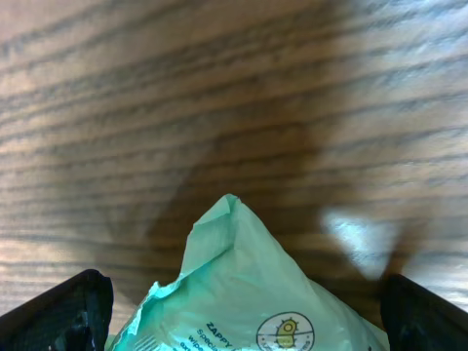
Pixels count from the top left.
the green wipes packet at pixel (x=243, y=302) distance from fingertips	2 cm.
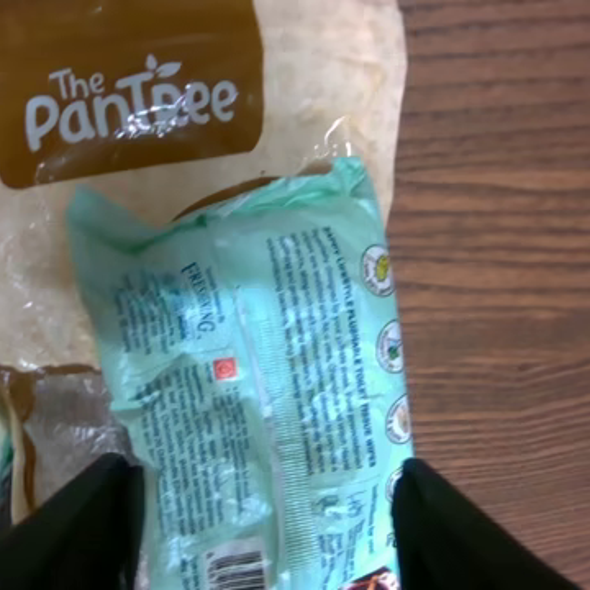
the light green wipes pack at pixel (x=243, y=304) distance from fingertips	4 cm.
